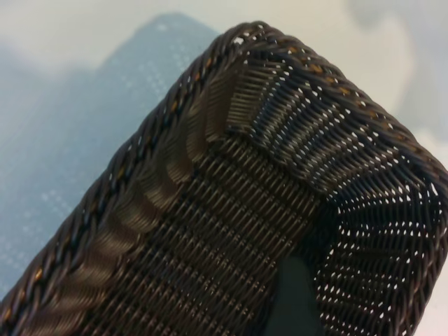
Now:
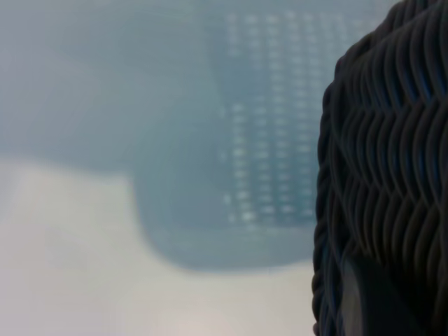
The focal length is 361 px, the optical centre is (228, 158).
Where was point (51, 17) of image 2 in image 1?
out of view
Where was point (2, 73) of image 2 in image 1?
out of view
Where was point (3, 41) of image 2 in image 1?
out of view
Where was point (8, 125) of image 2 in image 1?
out of view
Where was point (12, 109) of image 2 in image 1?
out of view
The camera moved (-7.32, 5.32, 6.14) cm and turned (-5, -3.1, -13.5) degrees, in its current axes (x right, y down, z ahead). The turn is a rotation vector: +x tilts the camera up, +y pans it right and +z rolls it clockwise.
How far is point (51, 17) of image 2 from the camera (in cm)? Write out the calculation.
Same point in image 1: out of view, so can't triangulate
Depth by eye ≈ 24.4 cm
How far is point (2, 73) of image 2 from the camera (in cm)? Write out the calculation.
Same point in image 1: out of view, so can't triangulate
Depth by eye ≈ 24.2 cm
